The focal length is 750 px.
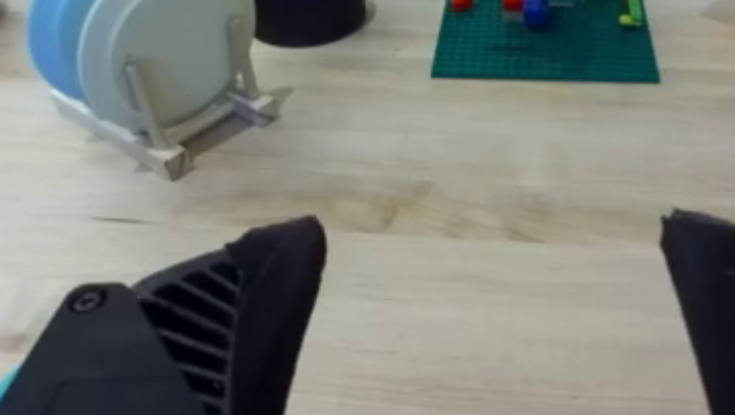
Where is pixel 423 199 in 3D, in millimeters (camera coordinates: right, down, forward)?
(33, -5, 429)

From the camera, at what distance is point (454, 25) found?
0.571 meters

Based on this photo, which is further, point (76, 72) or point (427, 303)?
point (76, 72)

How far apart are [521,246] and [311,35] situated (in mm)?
257

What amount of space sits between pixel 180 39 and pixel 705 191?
0.313 m

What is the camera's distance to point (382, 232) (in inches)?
16.24

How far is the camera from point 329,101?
0.512 m

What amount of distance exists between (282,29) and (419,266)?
25.3 cm

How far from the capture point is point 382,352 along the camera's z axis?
0.353 meters

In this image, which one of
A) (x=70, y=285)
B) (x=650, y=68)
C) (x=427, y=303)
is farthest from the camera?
(x=650, y=68)

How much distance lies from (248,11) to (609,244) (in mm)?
260

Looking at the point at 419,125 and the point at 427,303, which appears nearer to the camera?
the point at 427,303

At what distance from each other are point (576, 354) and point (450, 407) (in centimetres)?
6.4

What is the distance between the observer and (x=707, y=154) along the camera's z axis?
16.92 inches

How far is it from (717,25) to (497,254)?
0.987ft

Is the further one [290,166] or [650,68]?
[650,68]

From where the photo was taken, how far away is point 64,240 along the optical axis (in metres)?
0.436

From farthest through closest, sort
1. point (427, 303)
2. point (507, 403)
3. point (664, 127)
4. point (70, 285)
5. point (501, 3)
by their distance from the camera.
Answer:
point (501, 3) > point (664, 127) > point (70, 285) > point (427, 303) > point (507, 403)

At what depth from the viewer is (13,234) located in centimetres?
44.5

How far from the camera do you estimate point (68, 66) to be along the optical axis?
46.1 centimetres

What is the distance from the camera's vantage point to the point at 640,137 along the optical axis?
44.7 centimetres

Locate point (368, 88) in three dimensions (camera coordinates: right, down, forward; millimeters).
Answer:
(1, -82, 518)

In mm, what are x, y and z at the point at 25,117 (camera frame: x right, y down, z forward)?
(-221, -60, 531)
